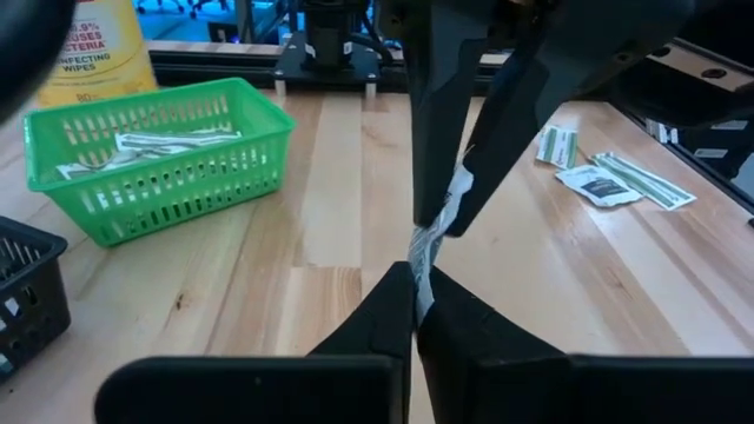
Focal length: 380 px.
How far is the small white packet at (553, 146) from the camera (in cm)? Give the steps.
Physical size ~ 3.7 cm
Endpoints: (538, 144), (576, 150)
Size in the image = sqrt((576 - 538)**2 + (150 - 144)**2) = 38 px
Depth = focal length * physical size / size in the image = 380 * 3.7 / 38 = 37.0 cm
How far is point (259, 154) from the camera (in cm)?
27.0
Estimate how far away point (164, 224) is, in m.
0.258
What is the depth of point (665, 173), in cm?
35.7
